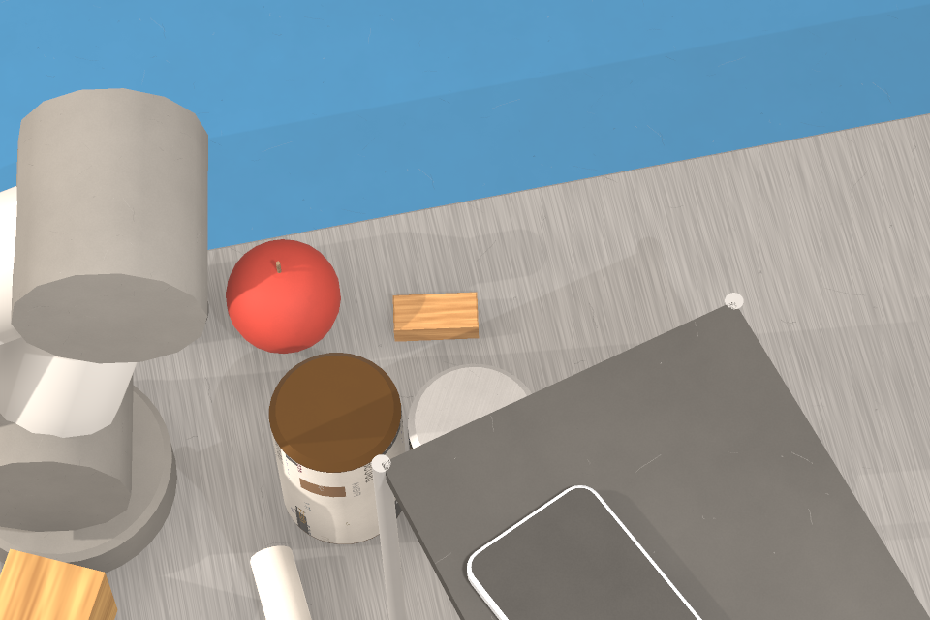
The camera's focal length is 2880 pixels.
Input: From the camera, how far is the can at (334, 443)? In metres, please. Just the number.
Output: 1.59
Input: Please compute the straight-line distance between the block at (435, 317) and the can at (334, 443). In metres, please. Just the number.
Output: 0.17
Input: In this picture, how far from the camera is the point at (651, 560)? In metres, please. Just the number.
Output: 1.33
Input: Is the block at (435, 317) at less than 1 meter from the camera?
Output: no
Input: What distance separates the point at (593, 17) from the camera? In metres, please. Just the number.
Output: 2.74
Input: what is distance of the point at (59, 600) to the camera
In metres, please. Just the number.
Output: 1.61
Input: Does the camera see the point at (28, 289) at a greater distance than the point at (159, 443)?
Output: no
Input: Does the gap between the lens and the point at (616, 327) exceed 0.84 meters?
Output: yes
